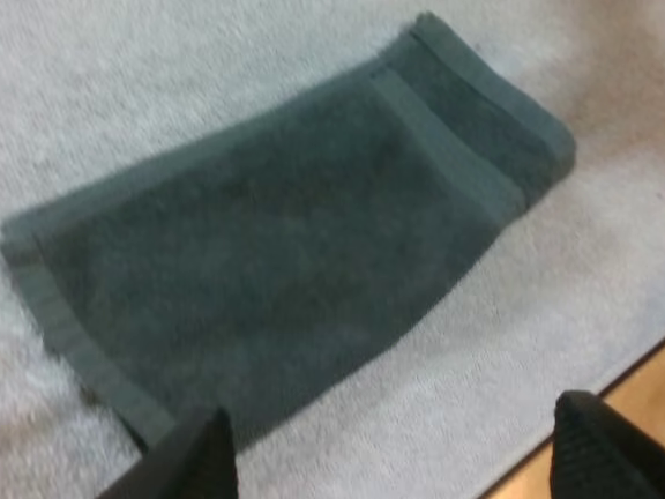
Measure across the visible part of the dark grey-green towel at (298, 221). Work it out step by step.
Physical size ~ 13.7 cm
Edges: (249, 121), (367, 359)
Size in the image = sqrt((367 - 249)**2 + (359 - 121)**2) = 266 px
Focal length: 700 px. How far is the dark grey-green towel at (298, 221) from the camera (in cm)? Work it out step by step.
Distance from the camera = focal length * physical size / size in the image = 700 * 13.7 / 266 = 36.1 cm
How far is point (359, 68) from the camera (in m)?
0.406
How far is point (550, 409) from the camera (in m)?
0.410
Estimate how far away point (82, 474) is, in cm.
28.9
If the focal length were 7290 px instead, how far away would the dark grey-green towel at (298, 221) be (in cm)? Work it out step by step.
Distance from the camera = focal length * physical size / size in the image = 7290 * 13.7 / 266 = 375.5 cm
